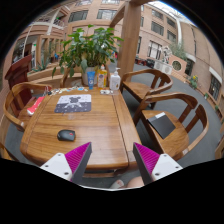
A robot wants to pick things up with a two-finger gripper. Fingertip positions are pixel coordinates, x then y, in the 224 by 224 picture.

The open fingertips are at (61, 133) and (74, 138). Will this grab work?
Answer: No

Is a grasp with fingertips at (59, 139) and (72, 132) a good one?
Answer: No

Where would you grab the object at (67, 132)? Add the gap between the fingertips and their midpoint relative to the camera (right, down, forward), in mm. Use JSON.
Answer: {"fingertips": [[64, 143], [66, 129]], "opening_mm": 85, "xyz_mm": [-220, 114, 358]}

